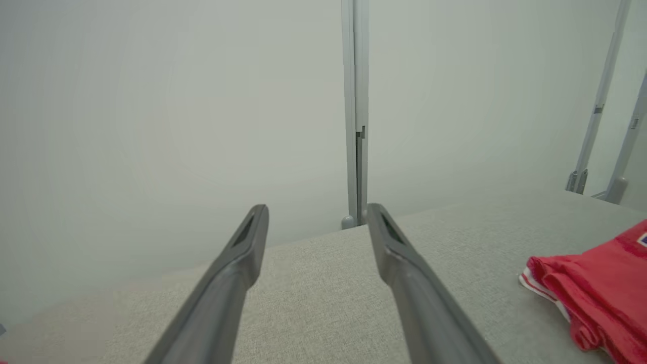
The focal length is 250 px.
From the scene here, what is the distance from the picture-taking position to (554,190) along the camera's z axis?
1.811ft

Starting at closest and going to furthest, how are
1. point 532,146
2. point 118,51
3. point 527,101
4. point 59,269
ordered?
point 118,51 → point 59,269 → point 527,101 → point 532,146

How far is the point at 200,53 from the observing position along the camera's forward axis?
0.508 metres

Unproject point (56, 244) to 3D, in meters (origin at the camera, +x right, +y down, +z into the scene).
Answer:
(-0.616, 0.114, 0.543)

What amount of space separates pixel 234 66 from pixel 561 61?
107.7 centimetres

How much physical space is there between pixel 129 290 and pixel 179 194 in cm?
29.0

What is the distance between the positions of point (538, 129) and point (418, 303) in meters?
1.169

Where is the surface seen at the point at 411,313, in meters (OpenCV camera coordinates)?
(0.023, 0.031, 0.065)

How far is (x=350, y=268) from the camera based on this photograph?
33.7 cm

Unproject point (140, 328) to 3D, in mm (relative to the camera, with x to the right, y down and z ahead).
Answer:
(-209, 153, 276)

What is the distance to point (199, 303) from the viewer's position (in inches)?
2.39

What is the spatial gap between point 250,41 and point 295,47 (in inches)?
3.96

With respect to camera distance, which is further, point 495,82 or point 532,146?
point 532,146

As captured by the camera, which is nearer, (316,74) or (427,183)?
(316,74)

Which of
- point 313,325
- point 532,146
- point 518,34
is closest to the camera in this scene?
point 313,325

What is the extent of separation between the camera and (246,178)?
63.1cm

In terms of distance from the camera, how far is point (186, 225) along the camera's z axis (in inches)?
24.57

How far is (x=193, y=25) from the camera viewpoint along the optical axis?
487 millimetres

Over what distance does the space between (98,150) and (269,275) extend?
1.583 feet

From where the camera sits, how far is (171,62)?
49.8 cm

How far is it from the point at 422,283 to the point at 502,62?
3.157ft

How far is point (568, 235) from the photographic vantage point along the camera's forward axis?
0.368 m

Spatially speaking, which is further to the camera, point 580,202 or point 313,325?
point 580,202
